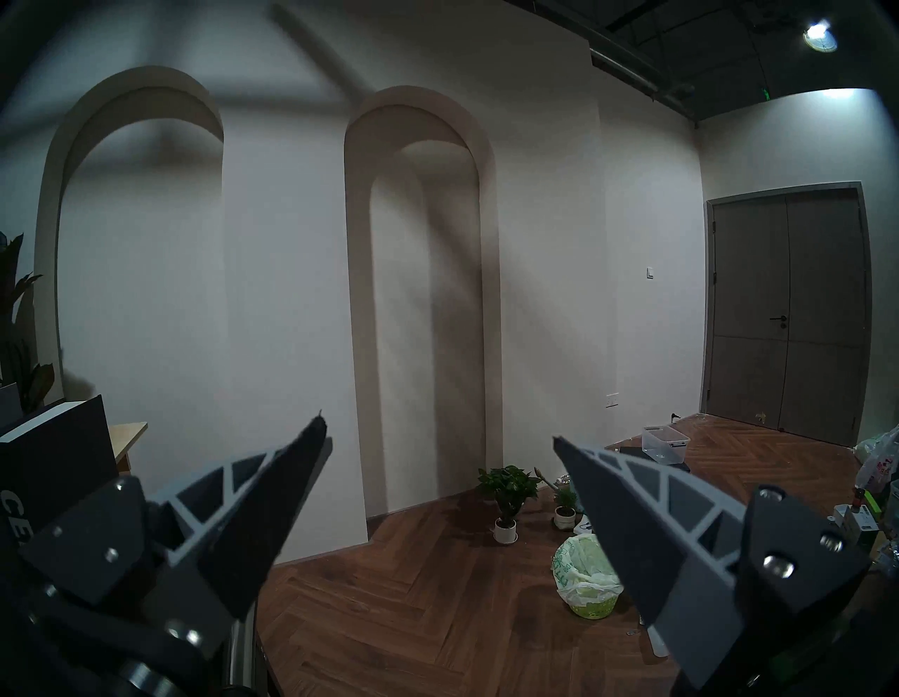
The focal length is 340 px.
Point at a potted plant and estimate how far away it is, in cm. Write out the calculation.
Location: (510, 485)
Endpoints: (506, 466), (516, 539)
Span in pixels = sqrt((516 - 506)^2 + (539 - 466)^2) = 74 px
Physical span ≈ 35.1 cm
Distance from the camera = focal length * physical span / span in pixels = 340 * 35.1 / 74 = 161.3 cm
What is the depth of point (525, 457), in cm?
197.1
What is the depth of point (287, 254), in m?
1.348
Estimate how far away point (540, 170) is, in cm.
186.7
